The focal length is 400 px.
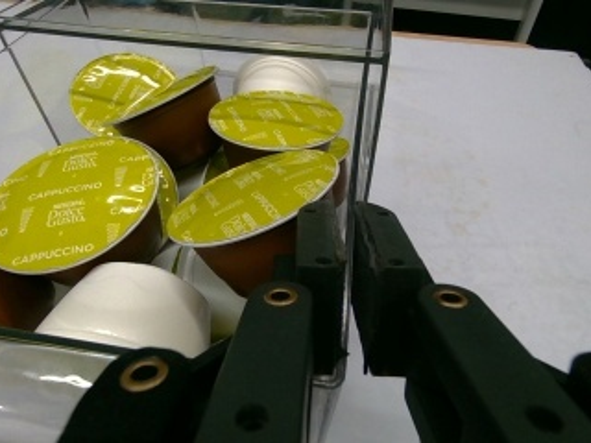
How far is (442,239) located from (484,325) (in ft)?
0.574

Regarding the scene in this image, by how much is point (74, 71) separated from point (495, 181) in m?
0.250

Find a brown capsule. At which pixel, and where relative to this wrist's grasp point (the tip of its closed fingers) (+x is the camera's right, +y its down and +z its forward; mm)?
(248, 253), offset (-25, 2, -6)

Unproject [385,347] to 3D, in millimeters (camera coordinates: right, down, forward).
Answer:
(17, 25, 78)

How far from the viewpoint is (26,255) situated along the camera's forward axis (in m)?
0.110

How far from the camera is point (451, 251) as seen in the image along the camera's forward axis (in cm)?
22.1

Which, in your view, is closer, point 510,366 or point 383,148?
point 510,366

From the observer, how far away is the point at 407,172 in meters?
0.269

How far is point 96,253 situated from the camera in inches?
4.23

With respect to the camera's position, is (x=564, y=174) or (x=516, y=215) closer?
(x=516, y=215)

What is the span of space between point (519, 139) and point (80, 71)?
28.9 cm

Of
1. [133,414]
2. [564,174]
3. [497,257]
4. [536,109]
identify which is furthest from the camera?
[536,109]

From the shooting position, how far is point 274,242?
105mm

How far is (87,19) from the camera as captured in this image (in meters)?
0.194

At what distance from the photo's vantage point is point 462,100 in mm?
335

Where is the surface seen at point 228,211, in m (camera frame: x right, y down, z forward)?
(-0.019, -0.003, 0.114)

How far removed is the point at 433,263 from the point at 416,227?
26 mm

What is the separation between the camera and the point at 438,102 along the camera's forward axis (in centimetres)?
33.2
